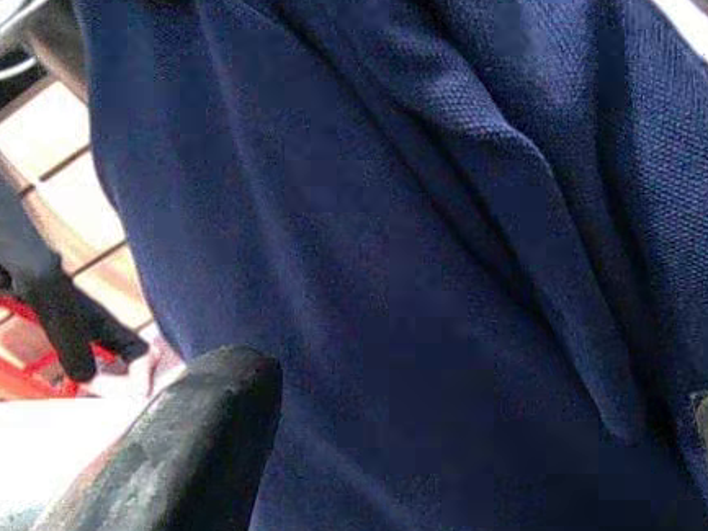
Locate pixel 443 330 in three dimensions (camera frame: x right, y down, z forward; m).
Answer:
(0.015, 0.011, 0.111)

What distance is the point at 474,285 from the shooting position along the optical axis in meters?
0.11

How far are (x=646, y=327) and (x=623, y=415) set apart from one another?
0.58 inches

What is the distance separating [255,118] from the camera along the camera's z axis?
117 mm

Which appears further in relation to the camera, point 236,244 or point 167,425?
point 236,244

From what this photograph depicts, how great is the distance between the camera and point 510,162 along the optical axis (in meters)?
0.09

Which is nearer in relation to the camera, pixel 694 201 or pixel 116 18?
pixel 694 201

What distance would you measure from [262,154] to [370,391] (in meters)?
0.05

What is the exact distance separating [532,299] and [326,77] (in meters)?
0.05

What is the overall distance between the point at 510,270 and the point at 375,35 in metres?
0.04

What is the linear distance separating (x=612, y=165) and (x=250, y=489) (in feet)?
0.22

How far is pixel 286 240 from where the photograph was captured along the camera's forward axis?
12.3 centimetres

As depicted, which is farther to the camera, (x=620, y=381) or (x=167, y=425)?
(x=620, y=381)

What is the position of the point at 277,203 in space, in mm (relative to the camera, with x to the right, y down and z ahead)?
(-14, -11, 121)

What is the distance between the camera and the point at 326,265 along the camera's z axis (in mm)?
118

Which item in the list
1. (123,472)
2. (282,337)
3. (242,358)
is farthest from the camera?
(282,337)

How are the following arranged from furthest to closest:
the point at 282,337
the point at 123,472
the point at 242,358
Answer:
the point at 282,337 > the point at 242,358 > the point at 123,472

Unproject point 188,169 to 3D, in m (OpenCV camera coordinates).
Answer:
(-0.035, -0.020, 0.142)

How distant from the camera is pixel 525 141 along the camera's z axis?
92 millimetres

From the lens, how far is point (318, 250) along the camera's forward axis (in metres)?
0.12

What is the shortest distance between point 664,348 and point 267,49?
0.08 meters

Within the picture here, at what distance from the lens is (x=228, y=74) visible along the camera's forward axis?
119 millimetres

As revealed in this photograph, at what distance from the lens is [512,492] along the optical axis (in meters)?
0.11
